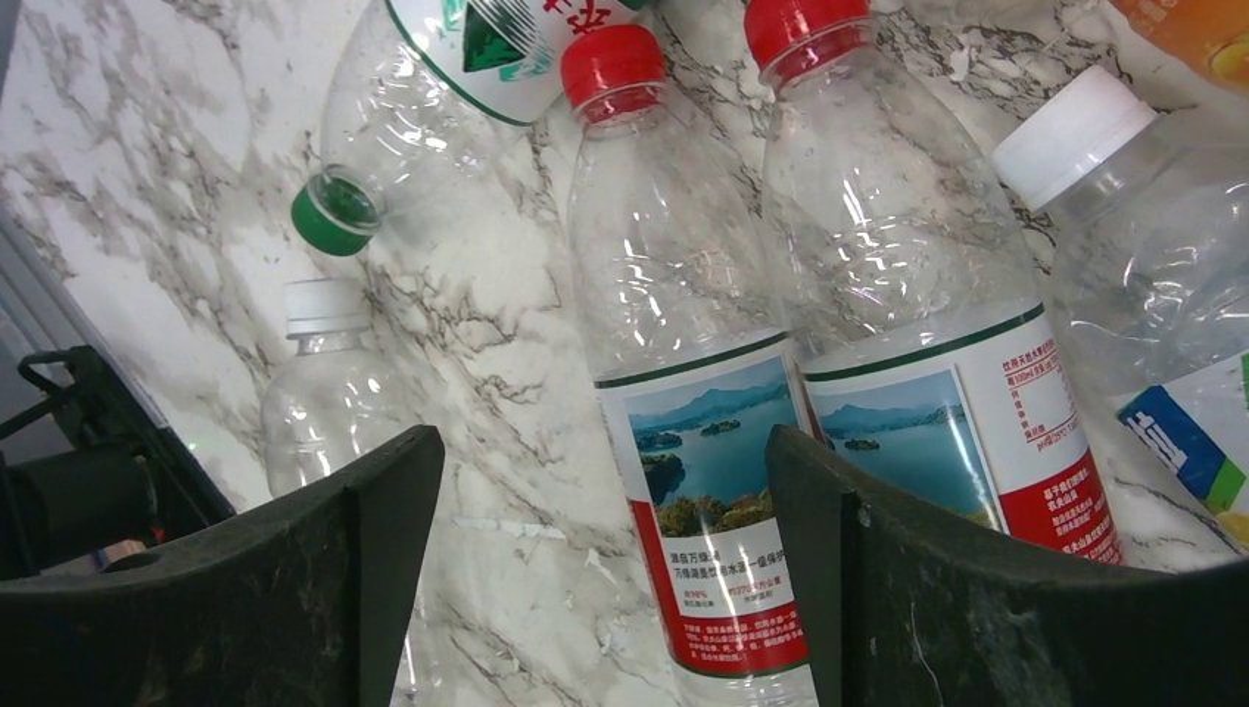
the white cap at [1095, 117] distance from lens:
0.14 m.
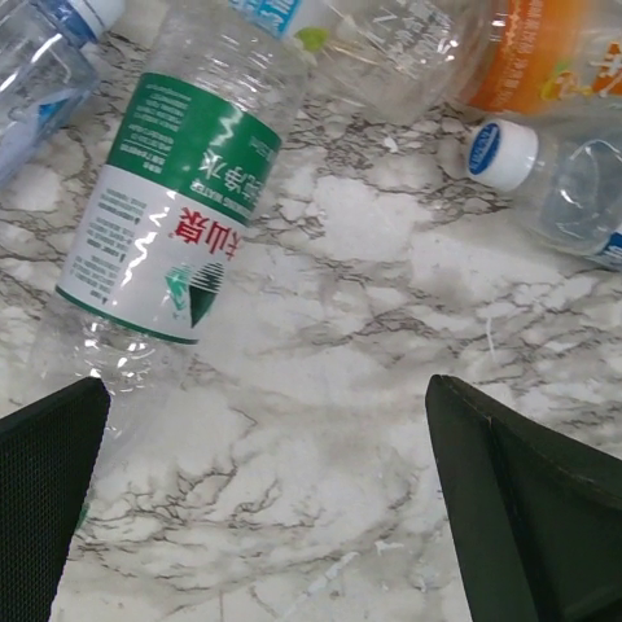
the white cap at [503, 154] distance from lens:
0.25 m.
